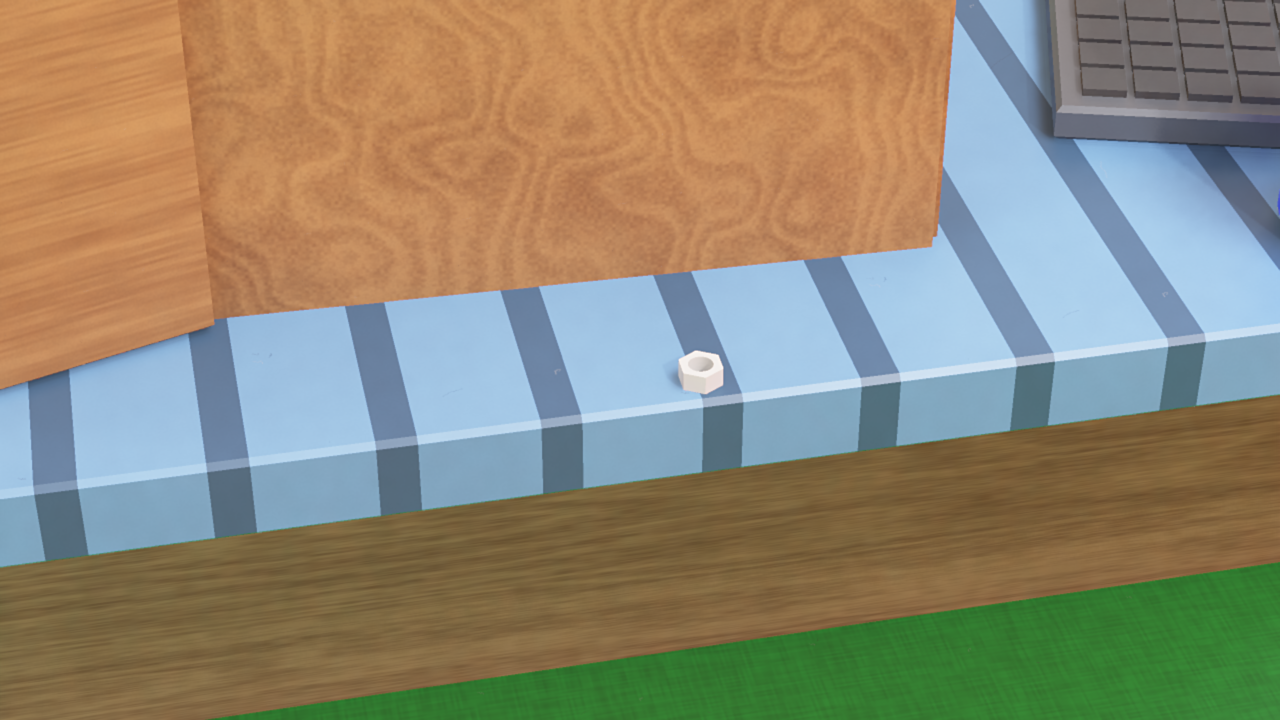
Query: Given pixel (318, 90) and pixel (634, 515), return the one closer to the camera. Return JSON.
Result: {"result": "pixel (318, 90)"}
Query: Now find how far the nut located at (700, 372) is from pixel (963, 66). (Unit: inches) No need to be exact. Return JSON.
Result: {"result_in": 9}
Query: Depth to the nut located at (700, 372), please. (Unit: inches) No need to be exact. Return JSON.
Result: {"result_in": 33}
Query: What's the distance from my viewpoint to pixel (963, 66) (inches)? No need to be exact. Return JSON.
Result: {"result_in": 40}
Query: Based on this photo, what's the distance between pixel (730, 102) and pixel (1219, 530) (inches)? No need to be exact. Return JSON.
Result: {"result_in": 52}
Query: Say the depth of pixel (730, 102). (Unit: inches) No need to be exact. Return JSON.
Result: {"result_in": 34}
